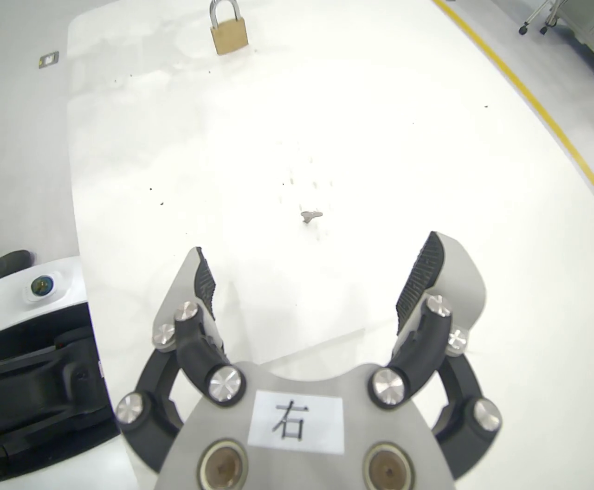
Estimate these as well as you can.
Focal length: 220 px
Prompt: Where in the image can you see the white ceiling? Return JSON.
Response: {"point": null}

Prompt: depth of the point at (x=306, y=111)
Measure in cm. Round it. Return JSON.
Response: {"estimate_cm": 27}

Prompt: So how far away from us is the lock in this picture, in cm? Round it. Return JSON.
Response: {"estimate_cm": 28}

